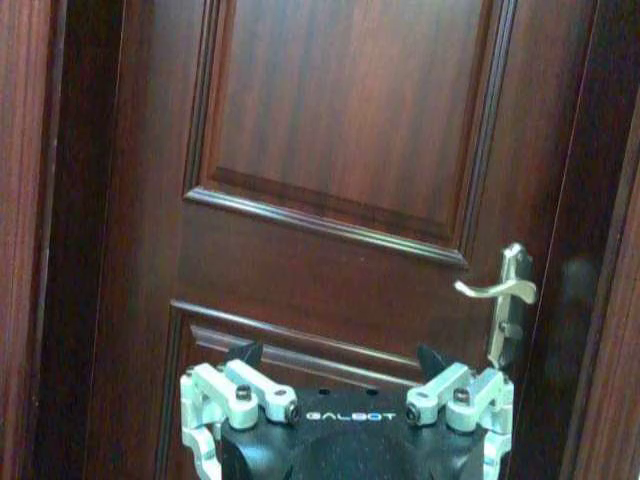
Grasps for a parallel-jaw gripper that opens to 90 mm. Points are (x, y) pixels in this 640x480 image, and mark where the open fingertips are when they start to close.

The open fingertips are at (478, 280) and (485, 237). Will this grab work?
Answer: No

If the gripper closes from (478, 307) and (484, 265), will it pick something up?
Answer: Yes

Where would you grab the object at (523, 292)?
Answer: [[484, 301], [486, 271]]

